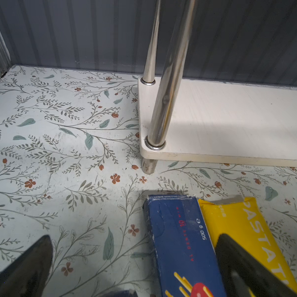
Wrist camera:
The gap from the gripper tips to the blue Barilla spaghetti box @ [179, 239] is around 0.118 m.
